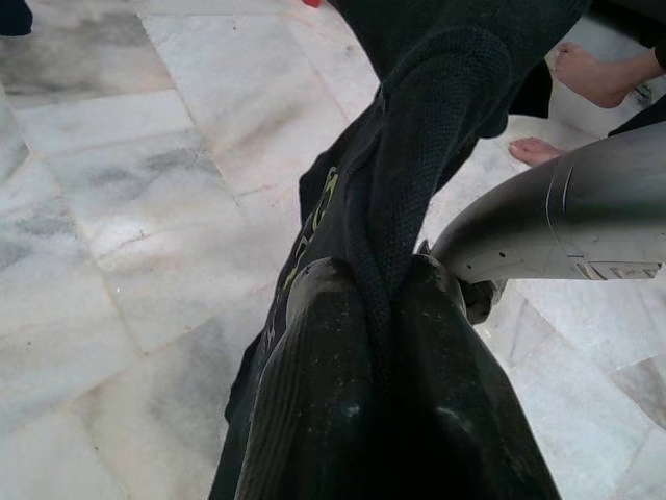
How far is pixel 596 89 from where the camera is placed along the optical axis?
0.960 m

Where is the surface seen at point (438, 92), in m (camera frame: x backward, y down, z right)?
(-0.080, -0.030, 0.019)

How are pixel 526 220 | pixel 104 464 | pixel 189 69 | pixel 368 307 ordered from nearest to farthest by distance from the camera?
pixel 368 307 → pixel 526 220 → pixel 104 464 → pixel 189 69

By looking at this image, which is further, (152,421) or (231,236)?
(231,236)

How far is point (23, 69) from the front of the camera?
0.879m

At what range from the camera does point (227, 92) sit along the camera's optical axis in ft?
3.049

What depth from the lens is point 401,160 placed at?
77mm

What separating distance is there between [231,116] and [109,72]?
0.938ft

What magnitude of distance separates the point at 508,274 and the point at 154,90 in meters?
0.854

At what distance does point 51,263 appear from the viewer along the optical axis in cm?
73.4

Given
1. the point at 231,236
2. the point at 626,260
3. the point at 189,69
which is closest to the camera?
the point at 626,260

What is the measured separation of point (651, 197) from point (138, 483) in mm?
727

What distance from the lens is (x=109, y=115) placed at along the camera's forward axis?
2.844 ft

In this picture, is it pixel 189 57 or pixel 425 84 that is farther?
pixel 189 57

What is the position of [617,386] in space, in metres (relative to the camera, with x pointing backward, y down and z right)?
(-0.876, 0.286, 0.587)

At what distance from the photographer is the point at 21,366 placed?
0.665 m

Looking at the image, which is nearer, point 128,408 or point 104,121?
point 128,408

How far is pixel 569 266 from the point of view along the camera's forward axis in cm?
31.7

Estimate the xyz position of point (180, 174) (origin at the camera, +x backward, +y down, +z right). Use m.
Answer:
(-0.837, -0.154, -0.318)

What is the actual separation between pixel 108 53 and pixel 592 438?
1306 millimetres

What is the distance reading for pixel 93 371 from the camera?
676 millimetres

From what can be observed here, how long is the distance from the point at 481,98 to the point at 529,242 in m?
0.272

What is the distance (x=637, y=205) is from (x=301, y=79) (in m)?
0.853
